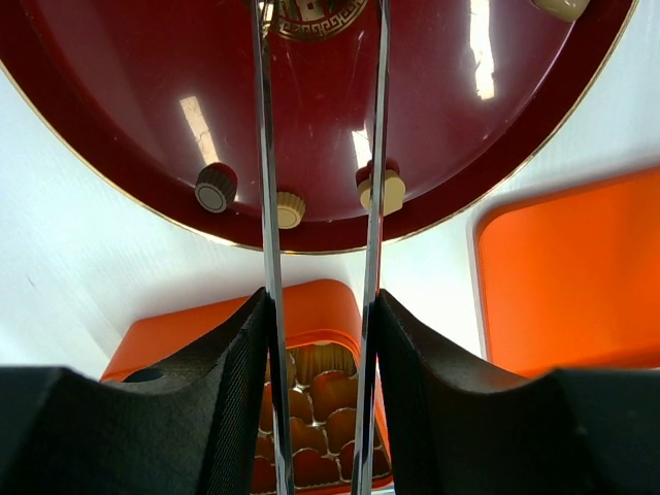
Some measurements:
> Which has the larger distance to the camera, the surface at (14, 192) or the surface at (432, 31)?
The surface at (14, 192).
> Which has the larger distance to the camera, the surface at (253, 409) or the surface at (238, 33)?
The surface at (238, 33).
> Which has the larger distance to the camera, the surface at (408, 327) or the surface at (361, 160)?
The surface at (361, 160).
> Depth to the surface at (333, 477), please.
345 millimetres.
